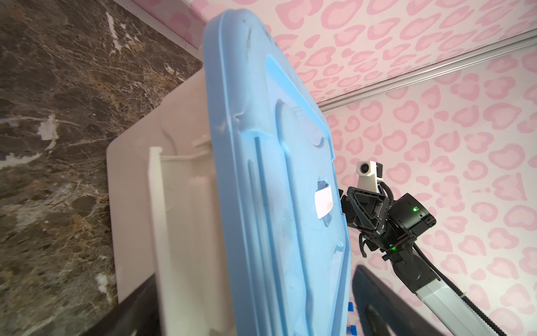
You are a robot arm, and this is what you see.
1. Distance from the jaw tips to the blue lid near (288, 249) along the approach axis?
Looking down the gripper's axis, the fingertips are behind the blue lid near (288, 249) by 1.1 centimeters.
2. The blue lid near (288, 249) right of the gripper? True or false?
True
